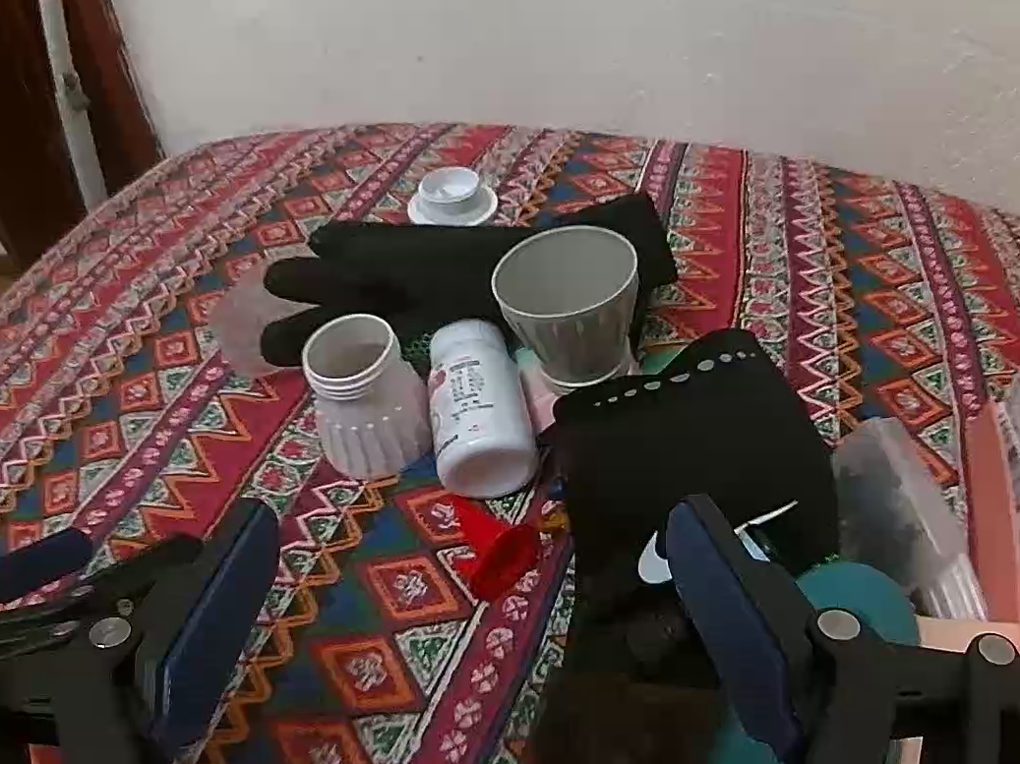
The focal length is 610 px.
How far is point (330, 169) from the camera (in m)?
0.551
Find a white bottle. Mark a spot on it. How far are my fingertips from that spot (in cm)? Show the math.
Where the fingertips would meet: pixel (481, 515), depth ≈ 12.9 cm
White bottle: pixel (478, 413), depth ≈ 26.5 cm
Ahead = object depth − fingertip depth = 26.5 − 12.9 = 13.6 cm
Right of the fingertips ≈ 0.0 cm
Down from the fingertips ≈ -0.8 cm
Distance = √(ahead² + right² + down²) = √(13.6² + 0.0² + (-0.8)²) = 13.6 cm
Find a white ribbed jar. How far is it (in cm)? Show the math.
Pixel: (363, 403)
Edge pixels: (348, 314), (386, 477)
Size in the image = √((386 − 348)² + (477 − 314)²) = 167 px
Actual size ≈ 8.0 cm
Depth = focal length × actual size ÷ size in the image = 610 × 8.0 ÷ 167 = 29.2 cm
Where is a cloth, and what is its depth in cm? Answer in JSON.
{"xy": [111, 385], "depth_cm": 36.8}
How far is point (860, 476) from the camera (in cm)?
21.8
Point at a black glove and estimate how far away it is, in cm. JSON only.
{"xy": [427, 261], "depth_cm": 31.2}
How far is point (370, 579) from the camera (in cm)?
25.1
